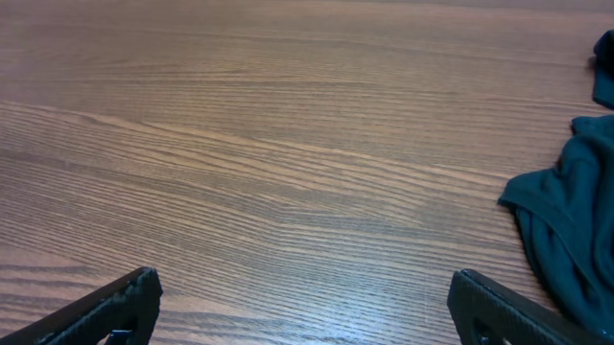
To reach the dark cloth located at (557, 197), the hand has to go right.
The dark cloth located at (557, 197) lies ahead of the gripper tips, along the gripper axis, by 12.8 centimeters.
